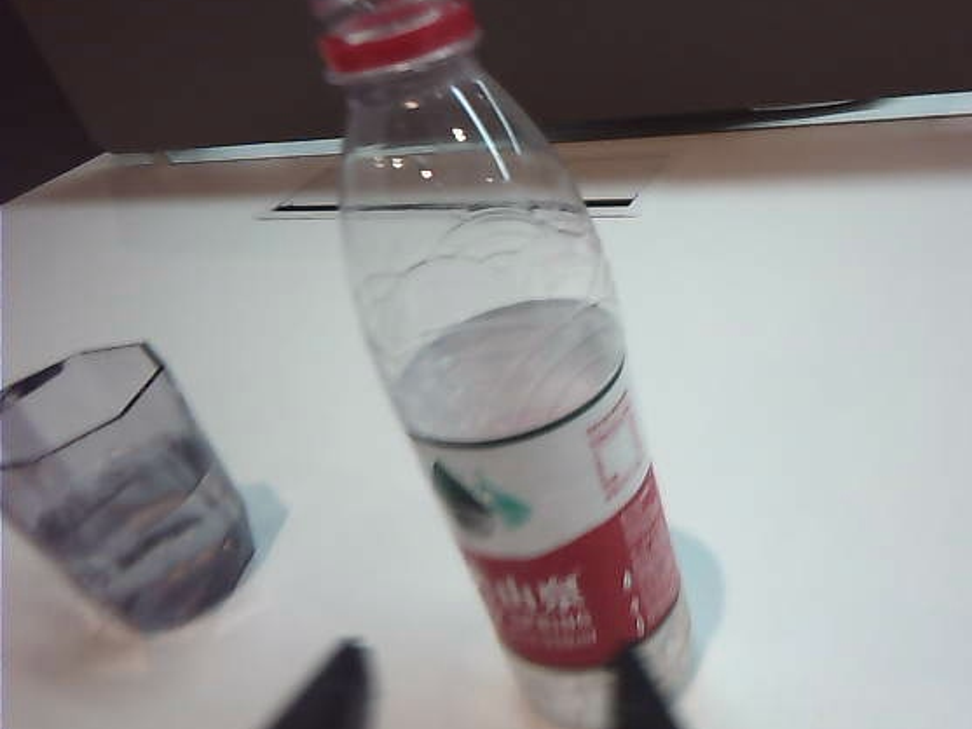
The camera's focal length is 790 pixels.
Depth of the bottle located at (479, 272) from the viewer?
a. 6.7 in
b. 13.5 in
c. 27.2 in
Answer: a
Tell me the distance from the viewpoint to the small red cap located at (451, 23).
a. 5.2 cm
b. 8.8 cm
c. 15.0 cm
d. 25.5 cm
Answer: c
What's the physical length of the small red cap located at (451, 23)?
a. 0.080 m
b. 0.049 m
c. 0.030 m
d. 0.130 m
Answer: c
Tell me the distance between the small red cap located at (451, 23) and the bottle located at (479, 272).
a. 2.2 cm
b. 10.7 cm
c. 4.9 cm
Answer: c
